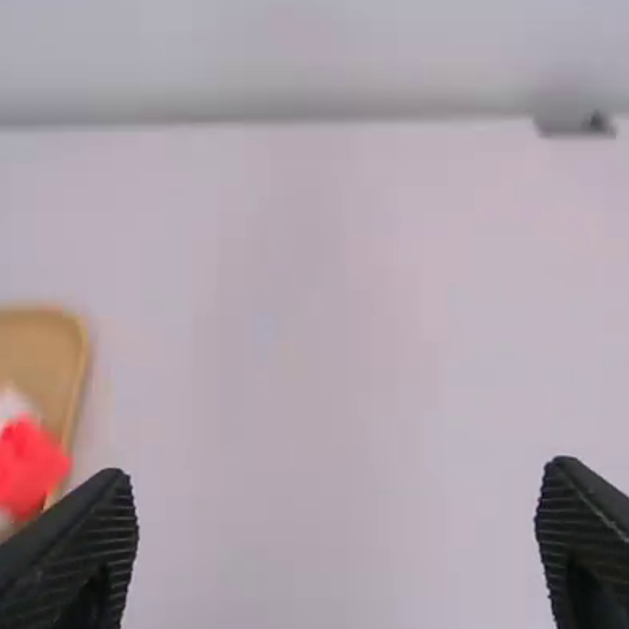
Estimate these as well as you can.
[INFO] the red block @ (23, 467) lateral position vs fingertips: 140 millimetres to the left
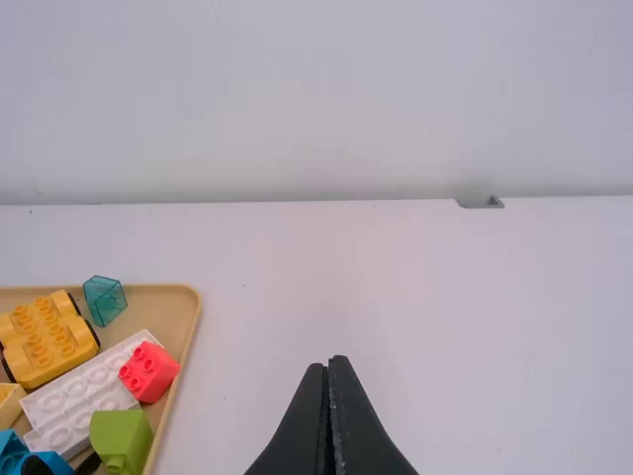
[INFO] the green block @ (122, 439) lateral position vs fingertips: 124 millimetres to the left
